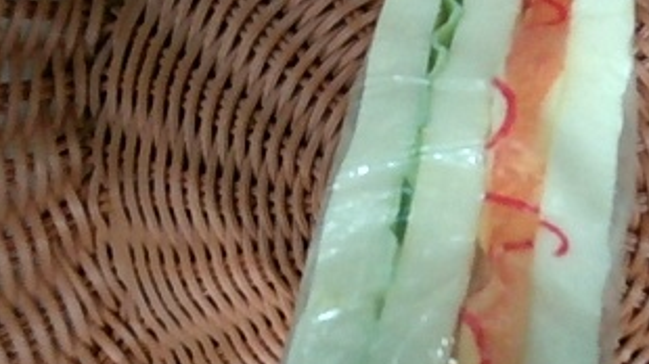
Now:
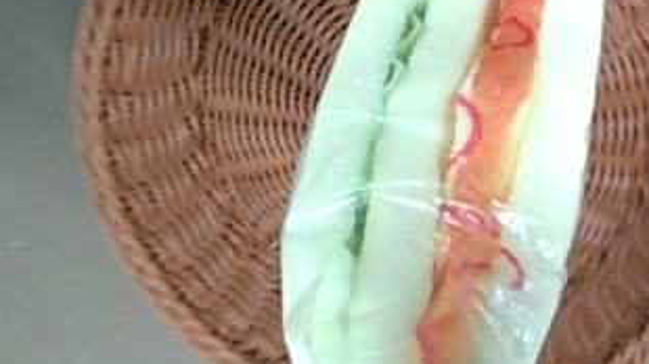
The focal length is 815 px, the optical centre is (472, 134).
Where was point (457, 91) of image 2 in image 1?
moved
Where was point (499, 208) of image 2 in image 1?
moved
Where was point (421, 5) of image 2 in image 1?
moved
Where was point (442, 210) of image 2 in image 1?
moved
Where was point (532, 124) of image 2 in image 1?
moved
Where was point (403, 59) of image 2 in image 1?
moved
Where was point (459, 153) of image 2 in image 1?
moved
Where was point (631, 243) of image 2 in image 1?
out of view
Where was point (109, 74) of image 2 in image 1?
out of view
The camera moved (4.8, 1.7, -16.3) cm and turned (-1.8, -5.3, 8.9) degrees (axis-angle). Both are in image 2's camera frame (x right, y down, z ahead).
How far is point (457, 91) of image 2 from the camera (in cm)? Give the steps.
Same point in image 1: it moved, so can't triangulate
Depth ~ 14.8 cm
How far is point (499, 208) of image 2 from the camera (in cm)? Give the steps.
Same point in image 1: it moved, so can't triangulate
Depth ~ 13.8 cm
